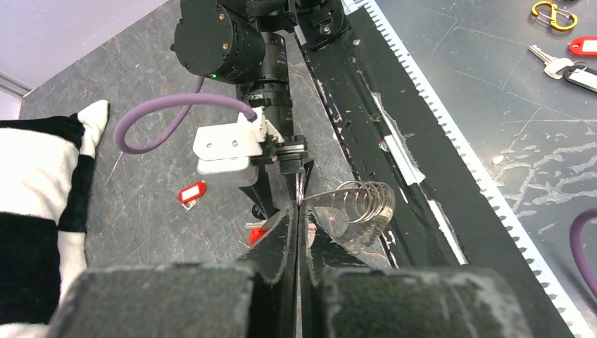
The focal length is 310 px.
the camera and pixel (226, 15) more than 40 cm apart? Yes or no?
no
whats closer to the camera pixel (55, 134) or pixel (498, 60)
pixel (498, 60)
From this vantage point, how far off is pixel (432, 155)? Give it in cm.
35 cm
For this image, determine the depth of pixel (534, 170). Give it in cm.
30 cm
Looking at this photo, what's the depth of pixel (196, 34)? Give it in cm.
23 cm
